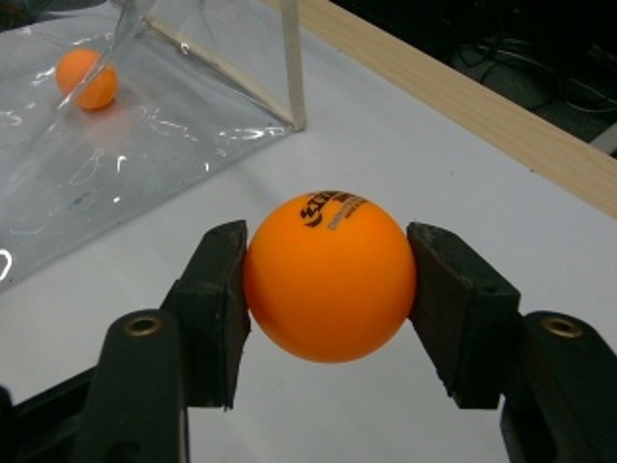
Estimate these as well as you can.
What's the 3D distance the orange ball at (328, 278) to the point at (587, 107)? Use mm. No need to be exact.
Around 1755 millimetres, point to point.
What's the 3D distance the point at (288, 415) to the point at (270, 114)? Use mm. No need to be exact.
Around 220 millimetres, point to point.
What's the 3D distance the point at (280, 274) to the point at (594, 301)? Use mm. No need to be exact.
Around 235 millimetres, point to point.
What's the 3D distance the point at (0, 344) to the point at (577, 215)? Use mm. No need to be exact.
Around 345 millimetres, point to point.
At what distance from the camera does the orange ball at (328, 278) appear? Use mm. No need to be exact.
It's about 76 millimetres away.
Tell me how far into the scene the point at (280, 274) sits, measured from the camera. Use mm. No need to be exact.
It's roughly 80 millimetres from the lens.
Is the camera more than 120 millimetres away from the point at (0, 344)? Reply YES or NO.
YES
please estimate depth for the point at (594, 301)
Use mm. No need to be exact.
I'd estimate 242 millimetres.
